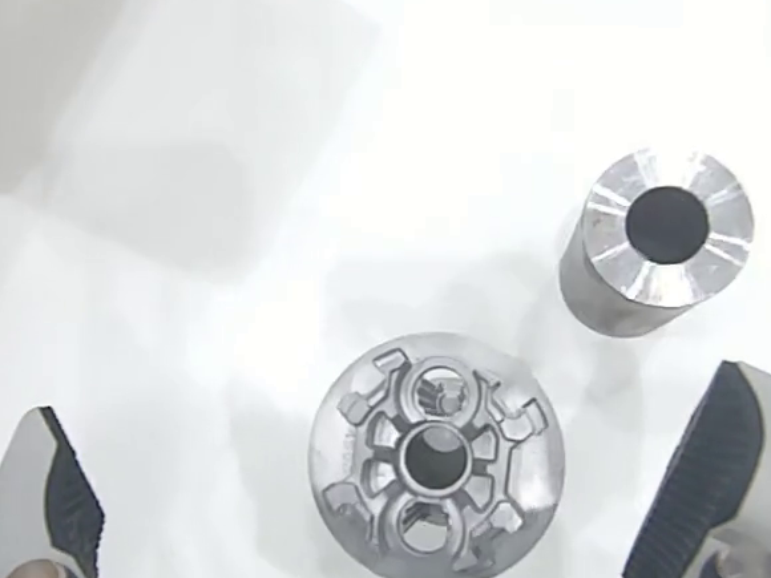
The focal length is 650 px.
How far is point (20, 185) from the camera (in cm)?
22.8
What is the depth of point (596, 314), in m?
0.17
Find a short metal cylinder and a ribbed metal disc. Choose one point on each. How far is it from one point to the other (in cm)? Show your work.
Short metal cylinder: at (667, 242), depth ~ 14.4 cm
Ribbed metal disc: at (435, 473), depth ~ 14.0 cm
Offset in the image plane ~ 7.4 cm
Depth offset = 14.4 - 14.0 = 0.4 cm
Total distance = sqrt(offset in the image plane**2 + depth offset**2) = sqrt(7.4**2 + 0.4**2) = 7.4 cm
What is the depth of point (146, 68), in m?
0.22
